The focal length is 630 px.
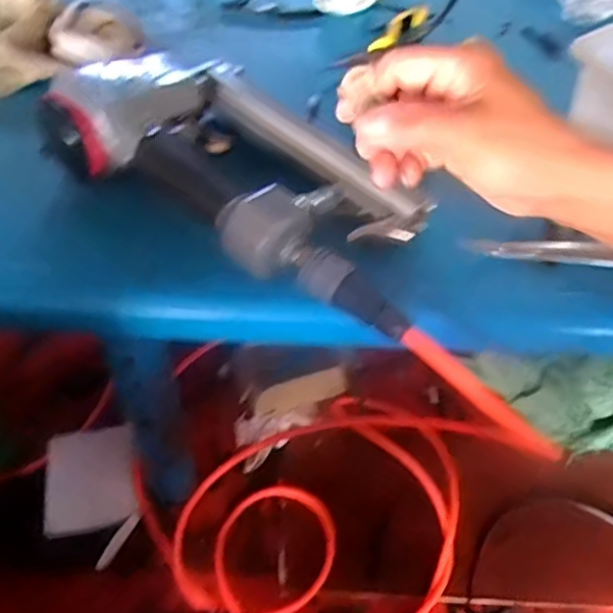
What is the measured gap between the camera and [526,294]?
43.5 cm

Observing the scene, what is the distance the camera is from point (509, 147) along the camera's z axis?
0.287m

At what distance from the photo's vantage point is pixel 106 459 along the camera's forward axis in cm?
79.4

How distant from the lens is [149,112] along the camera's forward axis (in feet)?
1.460

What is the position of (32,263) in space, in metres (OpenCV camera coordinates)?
(-0.175, -0.027, 0.409)

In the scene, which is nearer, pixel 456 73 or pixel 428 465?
pixel 456 73

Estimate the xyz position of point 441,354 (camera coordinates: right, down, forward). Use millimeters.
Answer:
(77, 27, 359)

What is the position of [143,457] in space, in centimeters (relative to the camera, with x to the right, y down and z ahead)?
(-20.0, 18.5, 77.8)

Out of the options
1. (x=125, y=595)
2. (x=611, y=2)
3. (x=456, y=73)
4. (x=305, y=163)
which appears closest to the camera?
(x=456, y=73)

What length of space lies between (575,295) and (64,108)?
0.359m

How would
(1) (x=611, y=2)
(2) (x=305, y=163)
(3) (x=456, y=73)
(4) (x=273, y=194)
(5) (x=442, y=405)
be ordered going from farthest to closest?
1. (5) (x=442, y=405)
2. (1) (x=611, y=2)
3. (2) (x=305, y=163)
4. (4) (x=273, y=194)
5. (3) (x=456, y=73)

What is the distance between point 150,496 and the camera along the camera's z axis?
2.489 feet

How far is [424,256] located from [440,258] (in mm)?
11

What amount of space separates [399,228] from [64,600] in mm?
639

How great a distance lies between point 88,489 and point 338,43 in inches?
23.15

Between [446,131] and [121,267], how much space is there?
0.756ft

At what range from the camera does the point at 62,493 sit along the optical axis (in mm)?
777

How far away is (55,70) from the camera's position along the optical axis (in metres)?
0.509

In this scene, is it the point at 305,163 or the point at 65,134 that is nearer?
the point at 65,134

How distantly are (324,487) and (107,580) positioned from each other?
29.7 cm

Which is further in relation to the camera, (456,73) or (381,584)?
(381,584)

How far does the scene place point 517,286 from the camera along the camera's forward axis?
43.6 cm

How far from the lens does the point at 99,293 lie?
40.9 cm
